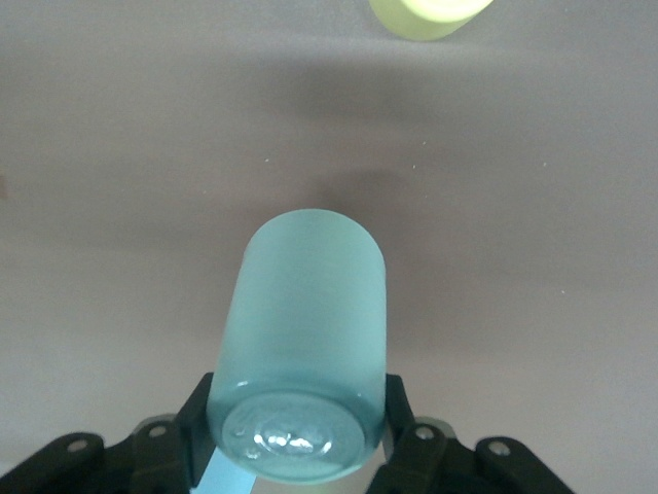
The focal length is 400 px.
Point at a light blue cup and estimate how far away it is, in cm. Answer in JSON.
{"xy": [295, 400], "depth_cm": 11.1}
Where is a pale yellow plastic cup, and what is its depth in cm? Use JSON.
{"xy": [412, 20], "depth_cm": 20.4}
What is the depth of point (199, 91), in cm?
27.9
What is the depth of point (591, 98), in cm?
26.3
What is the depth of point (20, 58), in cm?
27.7
